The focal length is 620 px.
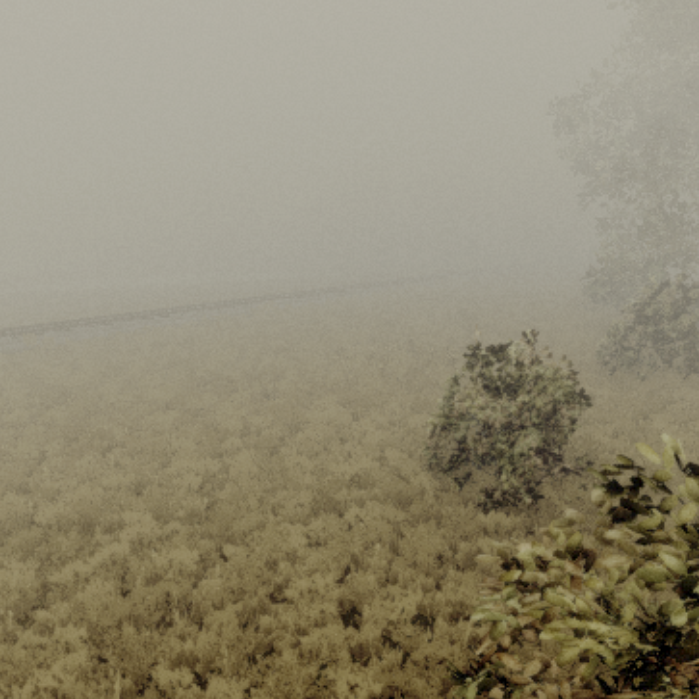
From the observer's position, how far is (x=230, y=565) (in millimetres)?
8531

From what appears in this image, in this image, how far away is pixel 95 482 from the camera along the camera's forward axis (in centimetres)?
1179

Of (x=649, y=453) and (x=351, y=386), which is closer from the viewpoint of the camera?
(x=649, y=453)

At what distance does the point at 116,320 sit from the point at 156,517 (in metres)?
23.3

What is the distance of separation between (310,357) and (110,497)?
12905 mm

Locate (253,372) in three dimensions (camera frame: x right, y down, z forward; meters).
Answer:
(-3.18, 0.92, 21.09)

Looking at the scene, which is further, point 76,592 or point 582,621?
point 76,592

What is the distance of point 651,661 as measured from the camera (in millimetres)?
2934

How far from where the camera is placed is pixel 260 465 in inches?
496

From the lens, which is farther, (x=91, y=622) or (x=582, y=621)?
(x=91, y=622)

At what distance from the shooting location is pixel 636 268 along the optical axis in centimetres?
2884

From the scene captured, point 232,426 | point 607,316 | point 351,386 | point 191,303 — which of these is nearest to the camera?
point 232,426

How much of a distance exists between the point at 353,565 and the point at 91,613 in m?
3.26

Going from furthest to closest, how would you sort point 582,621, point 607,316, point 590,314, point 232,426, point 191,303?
point 191,303 > point 590,314 > point 607,316 > point 232,426 > point 582,621

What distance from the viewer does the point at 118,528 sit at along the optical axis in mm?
10368

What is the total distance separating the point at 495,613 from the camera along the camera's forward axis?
11.8 ft

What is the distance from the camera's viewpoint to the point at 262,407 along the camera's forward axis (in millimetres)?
16938

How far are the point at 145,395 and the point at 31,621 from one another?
9727mm

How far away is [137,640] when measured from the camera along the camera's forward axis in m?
6.78

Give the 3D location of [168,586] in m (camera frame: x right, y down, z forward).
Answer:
(-2.27, 3.03, 7.71)

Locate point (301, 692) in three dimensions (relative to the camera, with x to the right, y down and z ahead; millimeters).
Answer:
(-464, 3367, 5762)

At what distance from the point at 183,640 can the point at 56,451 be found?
808 centimetres

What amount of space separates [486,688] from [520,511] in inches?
281
